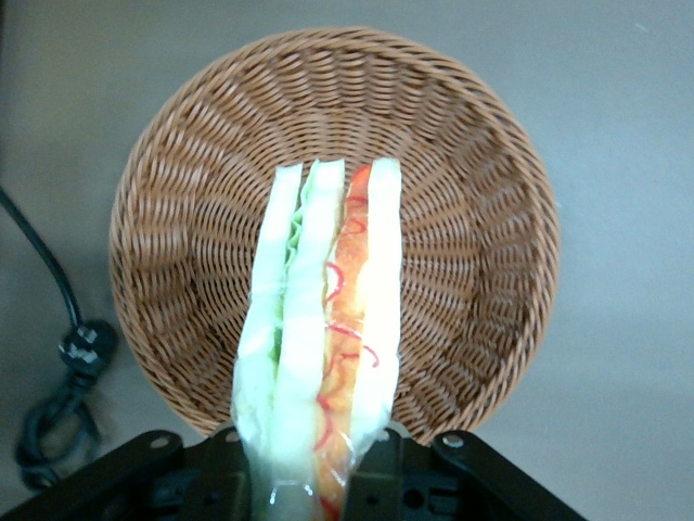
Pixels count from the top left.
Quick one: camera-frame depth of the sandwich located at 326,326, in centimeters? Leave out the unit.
11.3

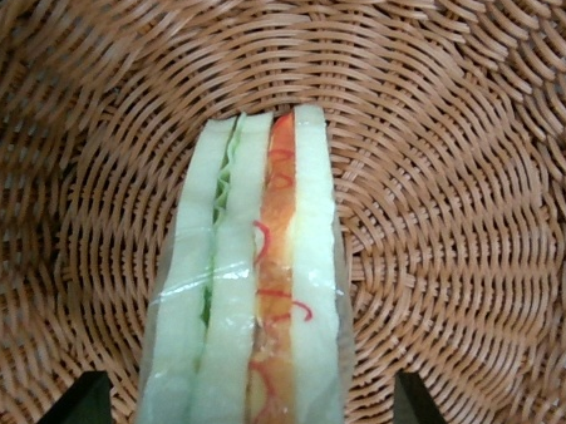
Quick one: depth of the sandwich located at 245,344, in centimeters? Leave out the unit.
12.4

